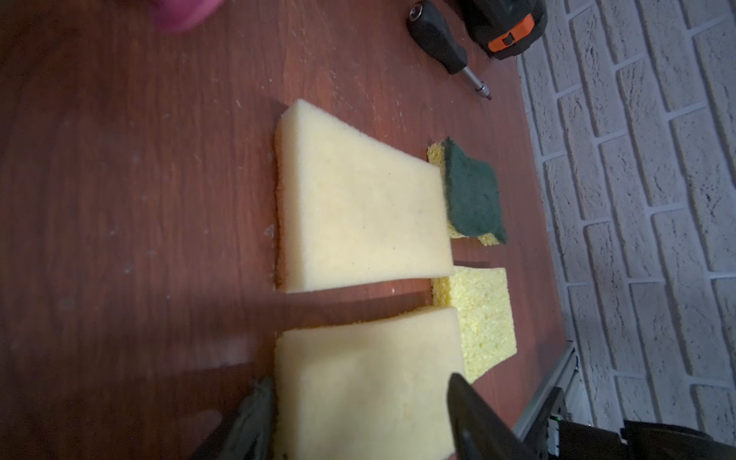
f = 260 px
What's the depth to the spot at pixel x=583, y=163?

The spot at pixel x=583, y=163 sits about 0.520 m away.

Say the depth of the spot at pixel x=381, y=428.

The spot at pixel x=381, y=428 sits about 0.106 m away.

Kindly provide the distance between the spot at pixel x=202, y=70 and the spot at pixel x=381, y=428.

Somewhere around 0.150 m.

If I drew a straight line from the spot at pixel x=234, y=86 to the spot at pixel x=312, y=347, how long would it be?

About 0.102 m apart.

